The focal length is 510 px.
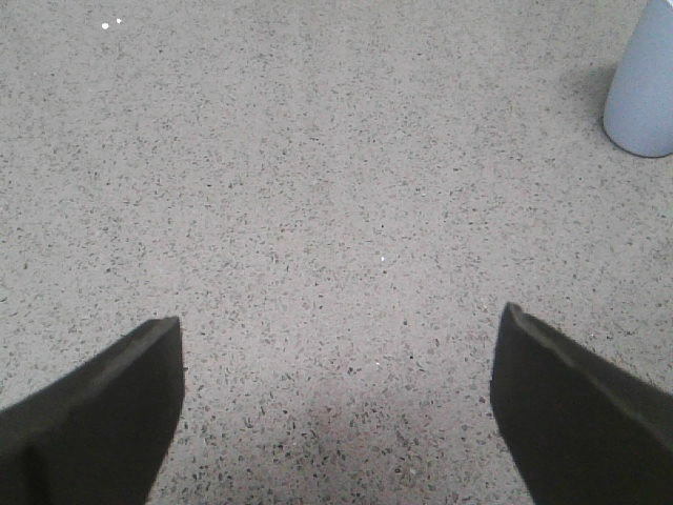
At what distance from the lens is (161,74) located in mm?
395

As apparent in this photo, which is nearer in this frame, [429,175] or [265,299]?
[265,299]

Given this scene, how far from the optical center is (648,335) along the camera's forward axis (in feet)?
0.93

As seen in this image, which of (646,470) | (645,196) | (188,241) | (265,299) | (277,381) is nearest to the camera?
(646,470)

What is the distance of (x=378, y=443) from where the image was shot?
0.25 m

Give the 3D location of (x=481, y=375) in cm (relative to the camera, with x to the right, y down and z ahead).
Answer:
(7.5, 7.6, 27.2)

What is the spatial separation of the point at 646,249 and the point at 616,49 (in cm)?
19.1

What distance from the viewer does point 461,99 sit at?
385mm

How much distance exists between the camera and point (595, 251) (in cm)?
31.3

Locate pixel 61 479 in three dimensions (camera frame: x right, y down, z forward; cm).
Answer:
(-3.6, 3.3, 6.8)

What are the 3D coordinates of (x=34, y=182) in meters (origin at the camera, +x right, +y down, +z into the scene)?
(-0.197, -0.030, 0.337)

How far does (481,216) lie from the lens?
12.86 inches

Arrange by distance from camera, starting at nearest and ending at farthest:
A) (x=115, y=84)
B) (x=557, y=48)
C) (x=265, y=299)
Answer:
(x=265, y=299) → (x=115, y=84) → (x=557, y=48)

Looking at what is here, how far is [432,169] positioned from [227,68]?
17.9 centimetres

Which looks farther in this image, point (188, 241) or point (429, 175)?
point (429, 175)

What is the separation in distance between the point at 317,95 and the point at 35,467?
34.8 centimetres

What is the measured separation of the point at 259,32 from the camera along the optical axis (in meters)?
0.42

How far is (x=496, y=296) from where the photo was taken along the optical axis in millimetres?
296

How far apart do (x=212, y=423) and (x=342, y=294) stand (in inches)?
3.77

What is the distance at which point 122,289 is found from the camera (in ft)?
0.97

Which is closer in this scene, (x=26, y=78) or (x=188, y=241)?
(x=188, y=241)

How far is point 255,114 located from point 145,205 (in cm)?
10.3

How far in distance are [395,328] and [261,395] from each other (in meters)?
0.08
